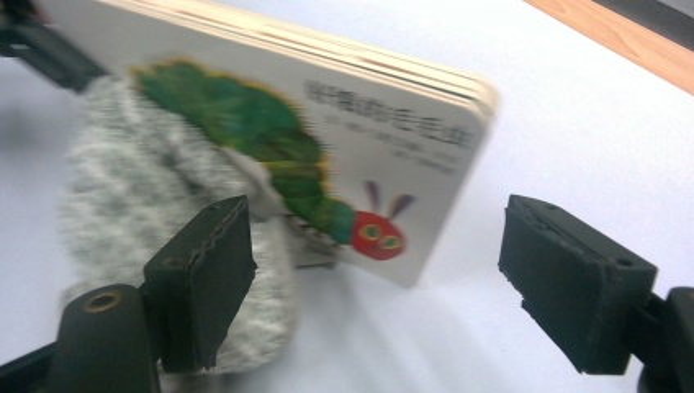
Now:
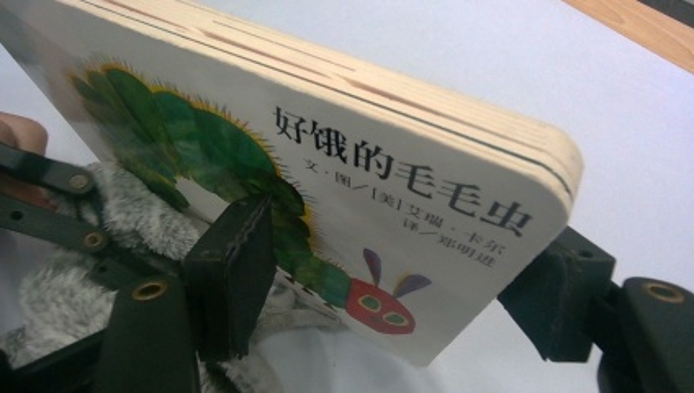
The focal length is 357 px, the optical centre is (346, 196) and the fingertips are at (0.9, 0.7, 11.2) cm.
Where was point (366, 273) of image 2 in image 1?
[367, 203]
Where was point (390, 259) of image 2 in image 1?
[385, 185]
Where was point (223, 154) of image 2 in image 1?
[260, 120]
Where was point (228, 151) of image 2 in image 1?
[264, 117]
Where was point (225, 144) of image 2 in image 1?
[263, 112]
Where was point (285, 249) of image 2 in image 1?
[303, 197]
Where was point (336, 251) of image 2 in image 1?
[346, 187]
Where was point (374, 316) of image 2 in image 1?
[373, 245]
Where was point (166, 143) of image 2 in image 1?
[213, 116]
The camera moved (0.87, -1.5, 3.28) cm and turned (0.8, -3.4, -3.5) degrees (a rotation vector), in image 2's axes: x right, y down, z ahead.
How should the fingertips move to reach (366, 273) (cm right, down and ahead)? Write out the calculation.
Same point in image 1: (367, 203)
Lens distortion: small
Without the rotation = (367, 203) rotated by (-0.8, 3.4, 3.5) degrees = (388, 210)
Parallax in y = 210 - 273 = -63 px
Pixels from centre = 210 - 196 = 14 px
Depth = (focal length * move down - pixels from centre * move ahead) / parallax = (357 * (-1.5) - 14 * 3.28) / (-63) = (-535.5 - 45.92) / (-63) = -581.42 / (-63) = 9.2 cm
Right of the camera = (x - centre x) * depth / focal length = (366 - 346) * 9.2 / 357 = 0.5 cm
Down from the camera = (y - centre y) * depth / focal length = (273 - 196) * 9.2 / 357 = 2.0 cm
From the fingertips = (right, down, depth) - fingertips = (0.5, 2.0, 9.2) - (0.9, 0.7, 11.2) = (-0.4, 1.3, -2.0) cm
If I closed now, would that point be between the fingertips? yes
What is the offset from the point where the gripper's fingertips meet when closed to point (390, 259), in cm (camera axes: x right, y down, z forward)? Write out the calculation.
Same point in image 1: (385, 185)
Lens distortion: small
Without the rotation = (385, 185) rotated by (-0.8, 3.4, 3.5) degrees = (407, 193)
Parallax in y = 193 - 259 = -66 px
Pixels from centre = 193 - 196 = -3 px
Depth = (focal length * move down - pixels from centre * move ahead) / parallax = (357 * (-1.5) - (-3) * 3.28) / (-66) = (-535.5 - (-9.84)) / (-66) = -525.66 / (-66) = 8.0 cm
Right of the camera = (x - centre x) * depth / focal length = (390 - 346) * 8.0 / 357 = 1.0 cm
Down from the camera = (y - centre y) * depth / focal length = (259 - 196) * 8.0 / 357 = 1.4 cm
From the fingertips = (right, down, depth) - fingertips = (1.0, 1.4, 8.0) - (0.9, 0.7, 11.2) = (0.1, 0.7, -3.2) cm
If I closed now, would that point be between the fingertips? maybe
